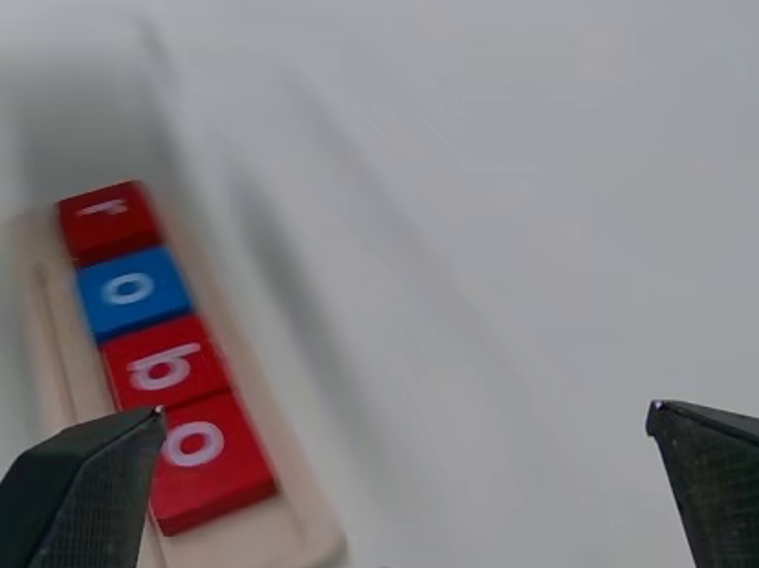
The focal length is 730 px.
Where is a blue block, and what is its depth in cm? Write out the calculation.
Position in the image: (132, 292)
Opposite edges: (85, 307), (179, 276)
Span in the image = √((179 - 85)² + (307 - 276)²) = 99 px
Actual span ≈ 3.0 cm
Distance from the camera = focal length · actual span / span in the image = 730 · 3.0 / 99 = 22.1 cm
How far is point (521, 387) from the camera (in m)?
0.21
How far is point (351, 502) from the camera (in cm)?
18.7
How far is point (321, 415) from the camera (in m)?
0.20
